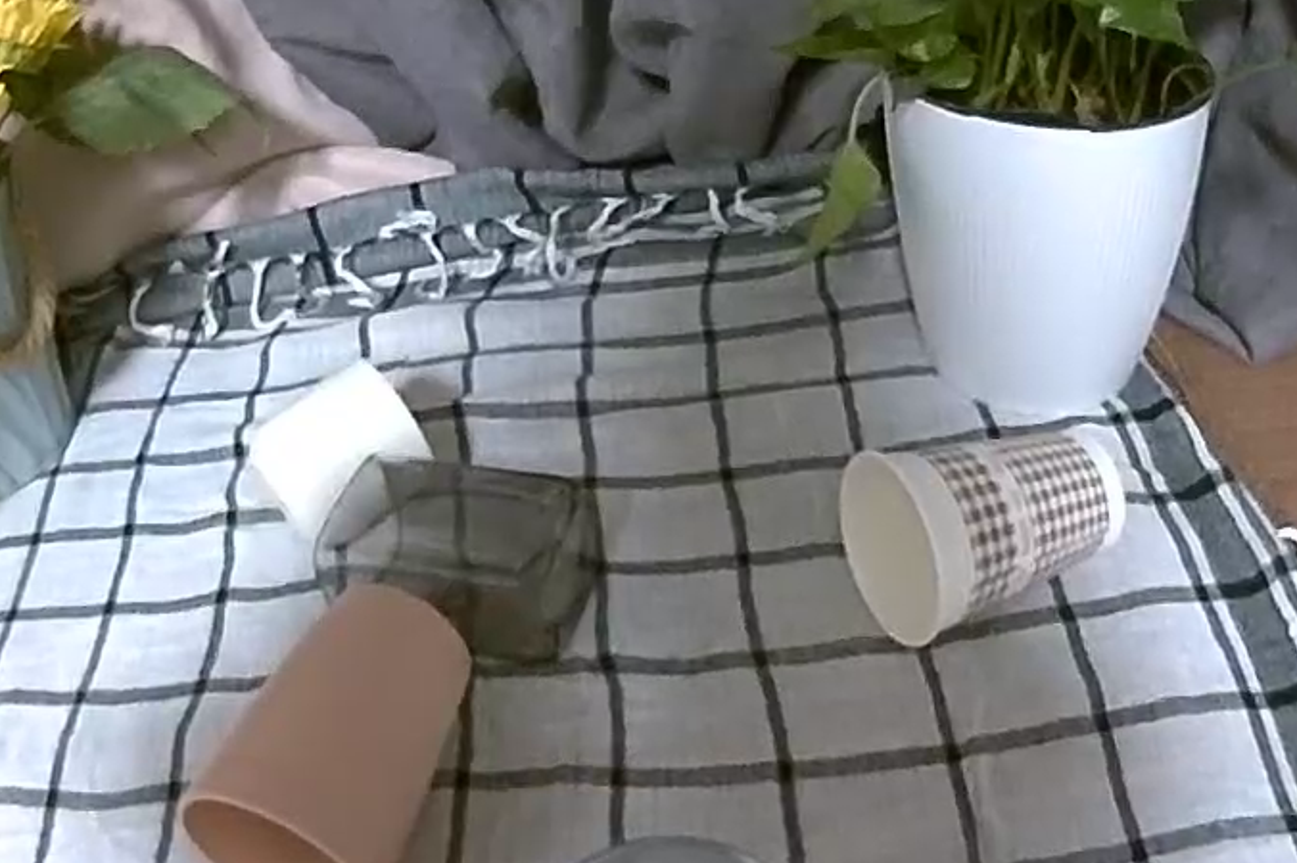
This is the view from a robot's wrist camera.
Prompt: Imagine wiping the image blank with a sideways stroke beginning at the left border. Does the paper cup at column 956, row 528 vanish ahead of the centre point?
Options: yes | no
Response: no

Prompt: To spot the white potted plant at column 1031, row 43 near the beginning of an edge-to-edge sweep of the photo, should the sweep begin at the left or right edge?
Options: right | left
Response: right

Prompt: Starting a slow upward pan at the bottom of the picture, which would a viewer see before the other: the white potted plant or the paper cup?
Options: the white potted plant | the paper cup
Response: the paper cup

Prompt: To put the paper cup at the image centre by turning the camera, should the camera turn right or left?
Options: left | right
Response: right

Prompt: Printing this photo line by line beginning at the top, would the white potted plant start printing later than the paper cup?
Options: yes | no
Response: no

